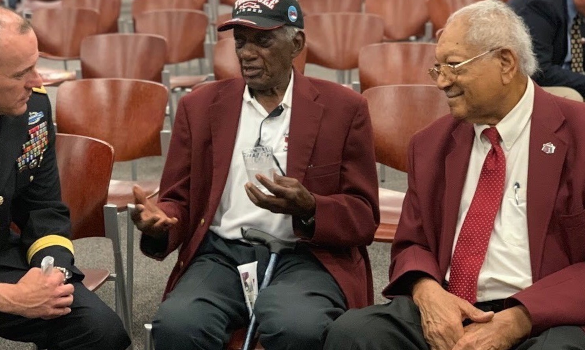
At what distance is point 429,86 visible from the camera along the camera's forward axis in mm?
3494

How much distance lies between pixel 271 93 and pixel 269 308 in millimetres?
675

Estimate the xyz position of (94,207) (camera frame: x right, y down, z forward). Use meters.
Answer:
(-0.63, 0.10, 2.87)

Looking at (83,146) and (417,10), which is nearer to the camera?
(83,146)

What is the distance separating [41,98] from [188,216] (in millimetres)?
555

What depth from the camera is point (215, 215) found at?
8.87ft

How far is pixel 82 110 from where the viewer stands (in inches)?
149

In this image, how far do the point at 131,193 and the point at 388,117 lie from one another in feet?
3.51

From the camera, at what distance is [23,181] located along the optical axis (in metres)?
2.59

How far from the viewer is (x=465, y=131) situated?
2.39 meters

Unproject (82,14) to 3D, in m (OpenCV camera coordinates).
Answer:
(-1.49, -1.14, 6.47)

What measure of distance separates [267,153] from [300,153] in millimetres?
227

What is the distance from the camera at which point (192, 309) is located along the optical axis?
2.39 meters

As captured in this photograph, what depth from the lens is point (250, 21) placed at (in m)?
2.56

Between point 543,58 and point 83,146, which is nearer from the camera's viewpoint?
point 83,146

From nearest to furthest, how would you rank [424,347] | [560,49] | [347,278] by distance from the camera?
1. [424,347]
2. [347,278]
3. [560,49]

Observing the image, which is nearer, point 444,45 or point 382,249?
point 444,45

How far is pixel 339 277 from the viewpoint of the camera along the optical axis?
2561 millimetres

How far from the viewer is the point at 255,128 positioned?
269 cm

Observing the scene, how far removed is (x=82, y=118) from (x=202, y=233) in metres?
1.35

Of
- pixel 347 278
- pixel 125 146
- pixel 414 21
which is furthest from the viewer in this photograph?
pixel 414 21

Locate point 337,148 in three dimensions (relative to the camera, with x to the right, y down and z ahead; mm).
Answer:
(133, -79, 2654)

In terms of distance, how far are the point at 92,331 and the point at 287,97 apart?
2.88ft
